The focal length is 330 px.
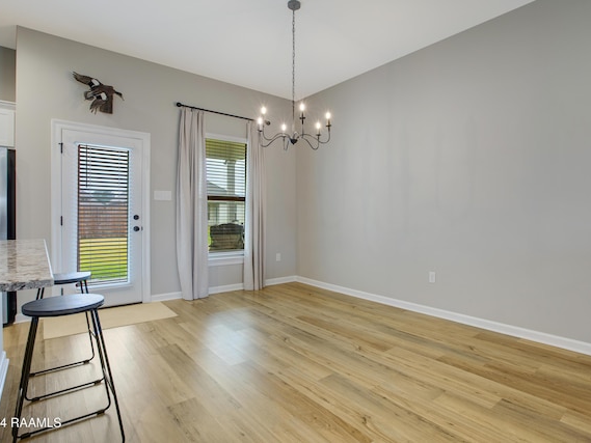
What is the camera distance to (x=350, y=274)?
16.0 ft

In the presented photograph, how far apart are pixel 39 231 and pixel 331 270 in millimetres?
3772

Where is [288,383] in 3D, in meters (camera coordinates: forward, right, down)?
(2.31, -0.05, 1.13)

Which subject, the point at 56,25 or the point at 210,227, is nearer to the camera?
the point at 56,25

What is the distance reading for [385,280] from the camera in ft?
14.4

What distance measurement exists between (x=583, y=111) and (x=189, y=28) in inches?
152

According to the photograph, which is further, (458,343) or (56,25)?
(56,25)

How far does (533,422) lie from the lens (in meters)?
1.86

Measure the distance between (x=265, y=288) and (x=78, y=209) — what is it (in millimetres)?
2748

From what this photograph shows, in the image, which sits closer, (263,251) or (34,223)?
(34,223)

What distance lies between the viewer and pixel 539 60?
9.87 ft

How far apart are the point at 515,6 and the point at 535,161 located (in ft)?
4.87

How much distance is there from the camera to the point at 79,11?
331cm

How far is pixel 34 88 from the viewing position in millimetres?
3680

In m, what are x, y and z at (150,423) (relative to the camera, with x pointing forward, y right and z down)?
(1.87, -0.82, 1.14)

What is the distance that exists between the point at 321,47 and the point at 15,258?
144 inches

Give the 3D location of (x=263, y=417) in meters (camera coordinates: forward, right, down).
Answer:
(1.93, -0.19, 1.15)

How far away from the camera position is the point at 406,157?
13.5ft

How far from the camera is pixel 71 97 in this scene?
388 centimetres

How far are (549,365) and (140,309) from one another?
4.19m

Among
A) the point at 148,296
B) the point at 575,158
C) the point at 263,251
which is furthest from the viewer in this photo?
the point at 263,251

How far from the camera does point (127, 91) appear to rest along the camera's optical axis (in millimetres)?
4238

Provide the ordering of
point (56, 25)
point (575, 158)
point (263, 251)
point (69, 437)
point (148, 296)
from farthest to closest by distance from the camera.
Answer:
point (263, 251), point (148, 296), point (56, 25), point (575, 158), point (69, 437)
